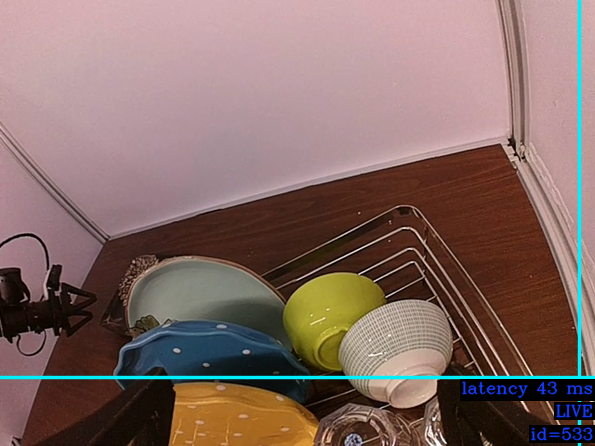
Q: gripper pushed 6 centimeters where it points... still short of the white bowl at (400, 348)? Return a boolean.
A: true
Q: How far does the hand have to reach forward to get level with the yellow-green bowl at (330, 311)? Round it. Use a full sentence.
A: The yellow-green bowl at (330, 311) lies ahead of the gripper tips, along the gripper axis, by 16 centimeters.
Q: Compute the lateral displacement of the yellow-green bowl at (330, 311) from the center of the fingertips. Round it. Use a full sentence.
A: The lateral offset of the yellow-green bowl at (330, 311) from the gripper fingertips is 2 centimeters to the right.
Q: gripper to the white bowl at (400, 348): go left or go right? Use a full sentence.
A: To grasp the white bowl at (400, 348), the jaws have to slide right.
